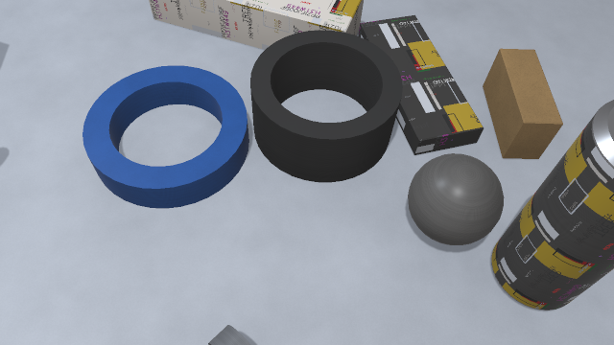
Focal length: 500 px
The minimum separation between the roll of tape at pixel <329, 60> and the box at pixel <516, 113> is 8.0 cm.
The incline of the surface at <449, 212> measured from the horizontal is 52 deg.
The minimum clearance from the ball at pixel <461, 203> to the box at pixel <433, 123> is 2.9 cm.
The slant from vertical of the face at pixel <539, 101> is 90 deg.
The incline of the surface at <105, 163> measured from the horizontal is 0 deg.
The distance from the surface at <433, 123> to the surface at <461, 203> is 9.3 cm.
